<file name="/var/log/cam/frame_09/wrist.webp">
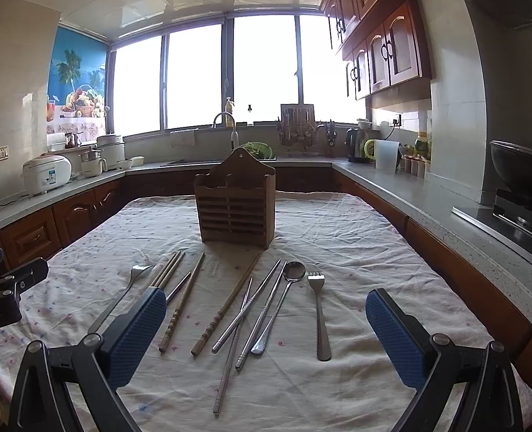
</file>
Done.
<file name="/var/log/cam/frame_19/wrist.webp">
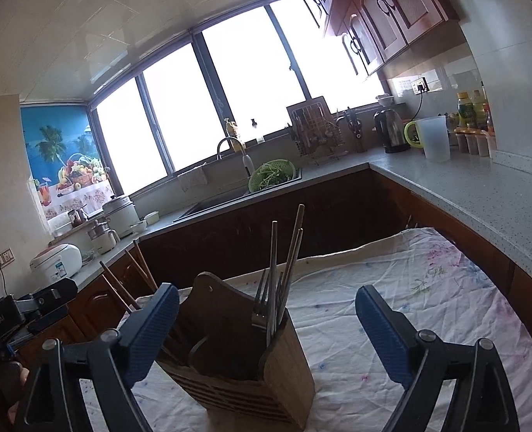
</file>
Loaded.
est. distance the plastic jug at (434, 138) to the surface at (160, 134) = 2.067 m
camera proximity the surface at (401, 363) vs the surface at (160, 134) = the surface at (401, 363)
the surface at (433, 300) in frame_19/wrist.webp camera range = 0.273 m
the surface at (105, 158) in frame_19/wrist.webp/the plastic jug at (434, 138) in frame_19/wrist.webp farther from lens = the surface at (105, 158) in frame_19/wrist.webp
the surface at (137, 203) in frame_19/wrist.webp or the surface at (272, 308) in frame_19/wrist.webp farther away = the surface at (137, 203) in frame_19/wrist.webp
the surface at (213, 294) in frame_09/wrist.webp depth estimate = 0.318 m
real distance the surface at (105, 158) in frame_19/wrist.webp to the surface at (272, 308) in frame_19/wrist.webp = 2.552 m
